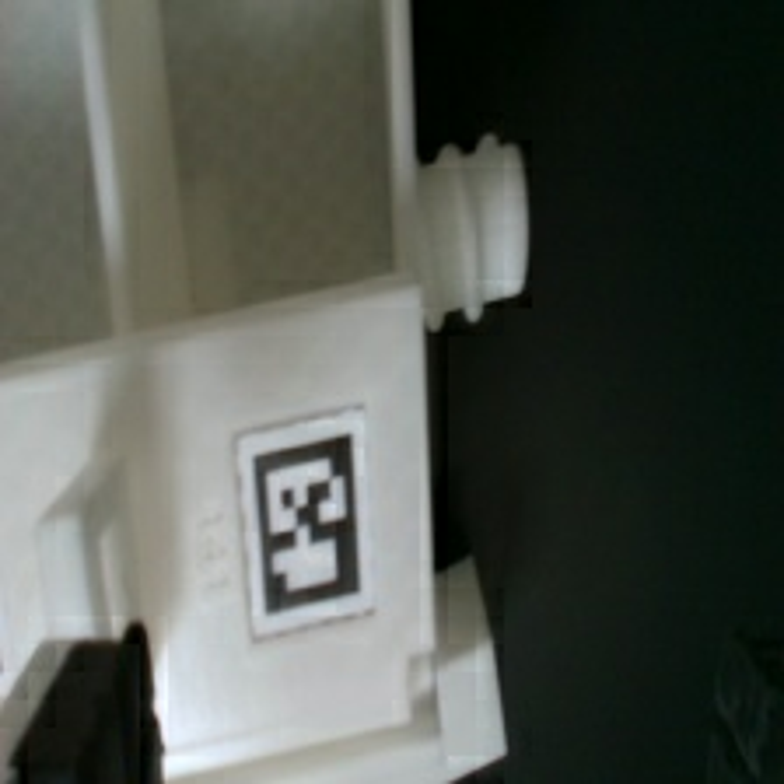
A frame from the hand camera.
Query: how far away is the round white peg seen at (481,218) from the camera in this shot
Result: 12.3 cm
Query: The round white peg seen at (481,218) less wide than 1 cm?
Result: No
